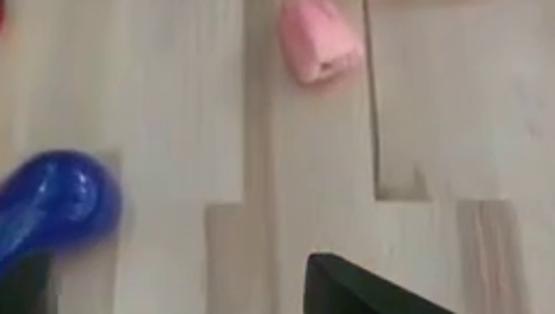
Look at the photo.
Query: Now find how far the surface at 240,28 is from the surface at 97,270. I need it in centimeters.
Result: 10.4
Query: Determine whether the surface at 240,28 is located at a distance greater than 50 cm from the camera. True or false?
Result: False.
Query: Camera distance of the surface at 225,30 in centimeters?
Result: 26.5
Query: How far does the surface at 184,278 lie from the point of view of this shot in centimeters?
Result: 23.4
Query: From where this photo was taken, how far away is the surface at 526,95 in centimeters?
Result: 25.6
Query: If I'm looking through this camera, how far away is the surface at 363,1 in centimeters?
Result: 26.9
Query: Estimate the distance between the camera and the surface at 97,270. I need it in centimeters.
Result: 23.5
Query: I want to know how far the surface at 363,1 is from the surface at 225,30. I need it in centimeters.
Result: 5.2
